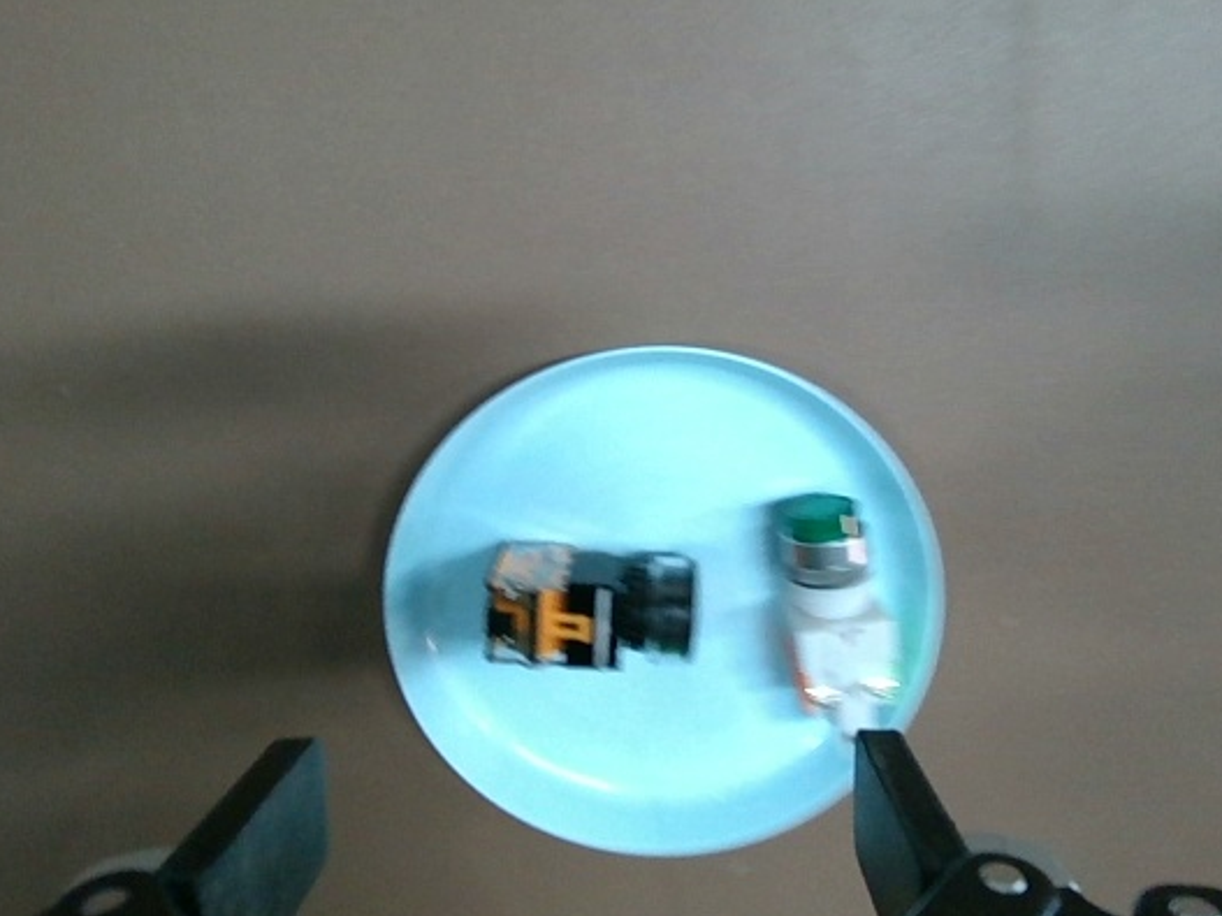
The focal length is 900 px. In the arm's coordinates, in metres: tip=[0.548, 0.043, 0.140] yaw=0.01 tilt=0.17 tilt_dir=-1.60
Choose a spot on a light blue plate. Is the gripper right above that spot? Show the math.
Light blue plate: at (662, 448)
Going straight down, the gripper lands at: (624, 488)
Error right in the picture ≈ 0.013 m
Error up in the picture ≈ 0.014 m
Picture right, in the arm's axes = (cos(yaw), sin(yaw)) = (cos(0.01), sin(0.01)) = (1.000, 0.010)
Picture up, in the arm's axes = (-sin(yaw), cos(yaw)) = (-0.010, 1.000)
Move = error right × picture right + error up × picture up = 0.013 × (1.000, 0.010) + 0.014 × (-0.010, 1.000) = (0.013, 0.014) m
Goal = tip + move = (0.548, 0.043) + (0.013, 0.014) = (0.561, 0.057) m
Length of the move = √(0.013² + 0.014²) = 0.019 m
Lined up (within 0.02 m)? 0.019 < 0.02, so yes
